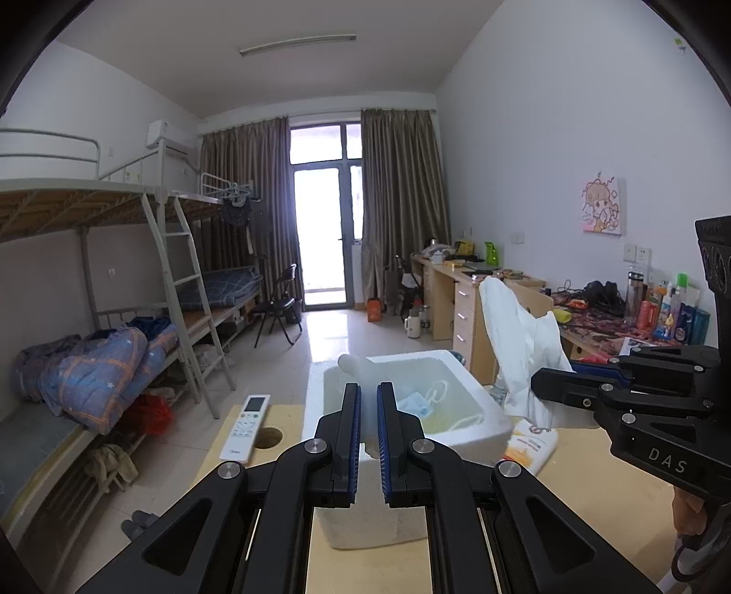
(1) please estimate depth for pixel (166, 116)
Solution: 2.05m
(2) please estimate depth for the open foam box at (479, 404)
Solution: 0.24m
(3) please estimate depth for pixel (413, 289)
Solution: 3.02m
(4) please estimate depth for pixel (208, 152)
Solution: 2.98m
(5) please estimate depth for pixel (518, 292)
Solution: 1.05m
(6) please estimate depth for pixel (355, 112)
Solution: 3.04m
(7) Check the photo: how much farther is pixel (521, 108) than pixel (566, 296)?
Solution: 0.26m
(8) Please give distance of pixel (208, 152) from the open foam box at (479, 404).
Solution: 4.33m
